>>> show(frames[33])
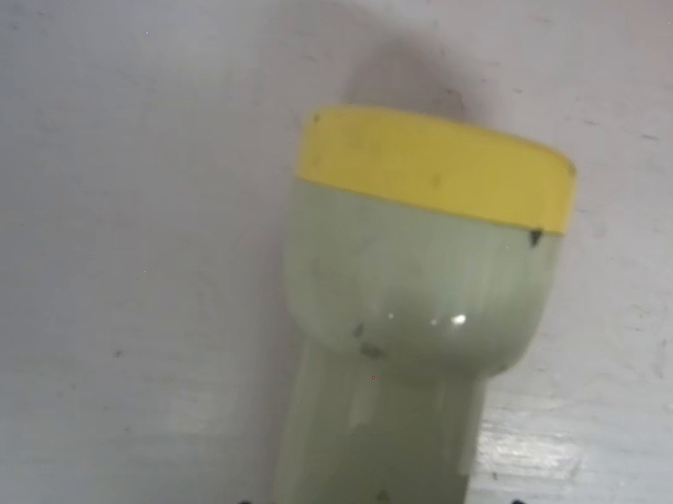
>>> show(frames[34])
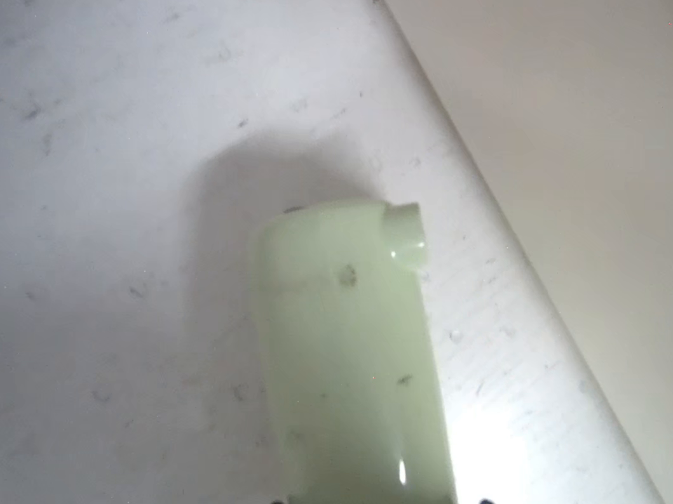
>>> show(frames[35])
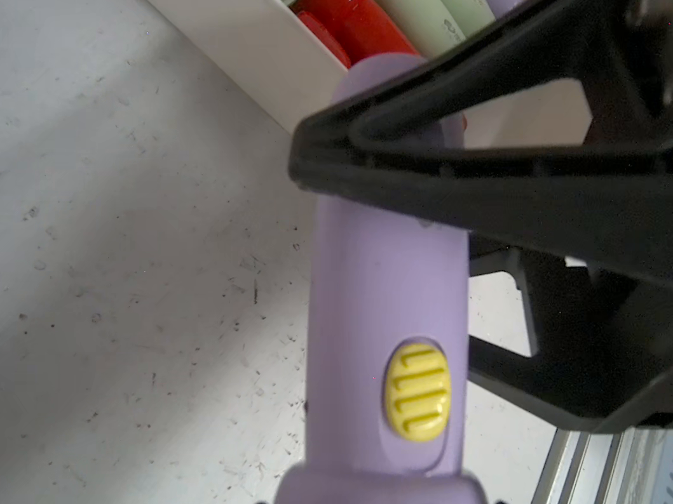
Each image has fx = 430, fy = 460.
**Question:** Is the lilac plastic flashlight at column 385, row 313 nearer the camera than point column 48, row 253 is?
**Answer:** yes

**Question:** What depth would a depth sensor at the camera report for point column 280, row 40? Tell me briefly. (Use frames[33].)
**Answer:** About 9.1 cm.

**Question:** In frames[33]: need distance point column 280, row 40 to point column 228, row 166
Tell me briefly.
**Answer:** 2.6 cm

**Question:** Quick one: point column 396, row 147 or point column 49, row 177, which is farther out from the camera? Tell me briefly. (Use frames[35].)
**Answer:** Point column 49, row 177.

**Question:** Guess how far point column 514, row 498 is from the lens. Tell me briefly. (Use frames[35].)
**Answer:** Close to 24.3 cm.

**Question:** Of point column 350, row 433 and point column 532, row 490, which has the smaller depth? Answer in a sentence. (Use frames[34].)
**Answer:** Point column 350, row 433 is nearer the lens.

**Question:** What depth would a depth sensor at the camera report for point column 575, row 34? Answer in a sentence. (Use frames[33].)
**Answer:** It's roughly 8.8 cm from the lens.

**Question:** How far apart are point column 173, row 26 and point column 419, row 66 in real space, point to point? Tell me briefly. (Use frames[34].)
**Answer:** Around 6.0 cm.

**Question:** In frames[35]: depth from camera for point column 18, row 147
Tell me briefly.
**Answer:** 19.8 cm from the camera.

